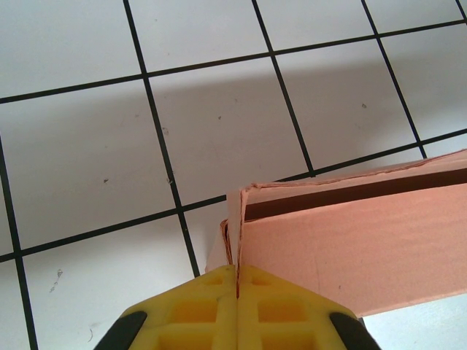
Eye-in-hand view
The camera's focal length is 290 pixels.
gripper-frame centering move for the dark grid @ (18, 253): Left by 5 inches, down by 2 inches.
